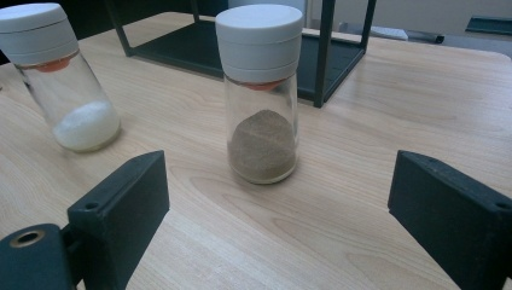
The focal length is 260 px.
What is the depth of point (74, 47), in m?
0.238
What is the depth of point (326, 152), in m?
0.274
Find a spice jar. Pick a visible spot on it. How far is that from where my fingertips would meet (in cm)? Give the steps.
Where the fingertips would meet: at (276, 160), depth ≈ 11.2 cm
Spice jar: at (259, 28), depth ≈ 15.3 cm
Ahead = object depth − fingertip depth = 15.3 − 11.2 = 4.1 cm
Right of the fingertips ≈ -0.7 cm
Down from the fingertips ≈ -7.4 cm
Total distance = √(ahead² + right² + down²) = √(4.1² + (-0.7)² + (-7.4)²) = 8.5 cm
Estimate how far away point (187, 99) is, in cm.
37.4
